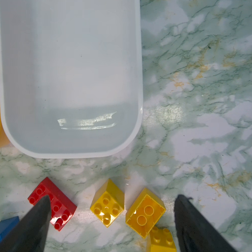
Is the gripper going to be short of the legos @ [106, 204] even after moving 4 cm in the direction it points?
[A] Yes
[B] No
A

